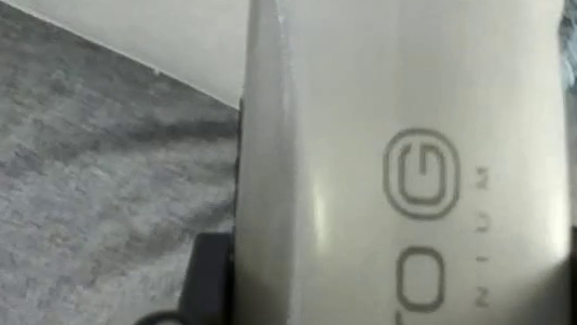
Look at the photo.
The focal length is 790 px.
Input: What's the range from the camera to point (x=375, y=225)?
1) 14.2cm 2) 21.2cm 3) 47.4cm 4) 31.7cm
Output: 1)
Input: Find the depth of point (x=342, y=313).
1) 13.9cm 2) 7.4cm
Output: 1)
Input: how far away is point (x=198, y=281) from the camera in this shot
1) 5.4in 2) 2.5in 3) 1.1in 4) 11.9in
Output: 1)
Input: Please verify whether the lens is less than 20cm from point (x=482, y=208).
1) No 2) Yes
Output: 2)
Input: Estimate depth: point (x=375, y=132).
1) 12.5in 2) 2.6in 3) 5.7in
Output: 3)
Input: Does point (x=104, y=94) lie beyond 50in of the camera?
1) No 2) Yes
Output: 1)
